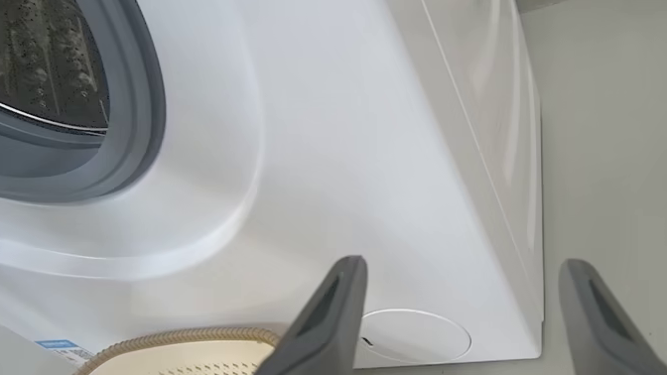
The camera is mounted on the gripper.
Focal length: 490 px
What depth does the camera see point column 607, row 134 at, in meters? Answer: About 0.563m
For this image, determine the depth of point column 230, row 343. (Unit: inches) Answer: About 18.1in
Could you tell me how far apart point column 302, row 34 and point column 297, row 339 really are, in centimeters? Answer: About 17.5cm
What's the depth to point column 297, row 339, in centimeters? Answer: About 8.2cm
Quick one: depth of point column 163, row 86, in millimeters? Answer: About 307mm
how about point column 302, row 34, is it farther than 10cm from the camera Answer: Yes
